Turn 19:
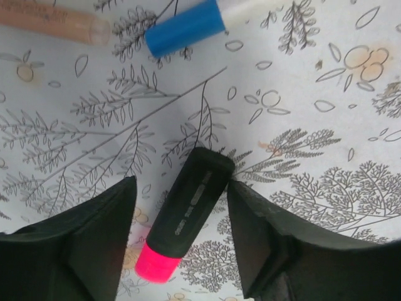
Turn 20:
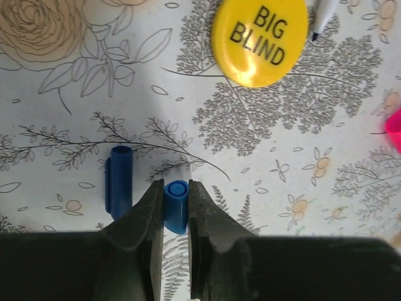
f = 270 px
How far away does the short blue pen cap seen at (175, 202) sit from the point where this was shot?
12.3 centimetres
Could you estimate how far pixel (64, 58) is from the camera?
11.0 centimetres
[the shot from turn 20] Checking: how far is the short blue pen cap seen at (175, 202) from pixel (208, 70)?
6.6 centimetres
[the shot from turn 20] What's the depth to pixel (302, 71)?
15.3 centimetres
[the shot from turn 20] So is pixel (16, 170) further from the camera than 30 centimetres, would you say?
no
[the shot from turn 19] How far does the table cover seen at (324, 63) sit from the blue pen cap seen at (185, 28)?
6.0 centimetres
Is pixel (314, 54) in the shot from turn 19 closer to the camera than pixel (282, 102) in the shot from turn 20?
yes
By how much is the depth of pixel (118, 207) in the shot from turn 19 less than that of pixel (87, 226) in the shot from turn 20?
3.4 centimetres
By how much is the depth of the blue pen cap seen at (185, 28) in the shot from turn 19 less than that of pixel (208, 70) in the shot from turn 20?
3.3 centimetres
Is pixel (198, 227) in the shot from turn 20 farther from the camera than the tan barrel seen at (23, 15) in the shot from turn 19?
no
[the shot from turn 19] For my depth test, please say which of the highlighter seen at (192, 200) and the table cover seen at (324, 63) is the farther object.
the highlighter
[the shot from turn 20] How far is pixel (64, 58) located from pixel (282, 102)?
11.5 centimetres
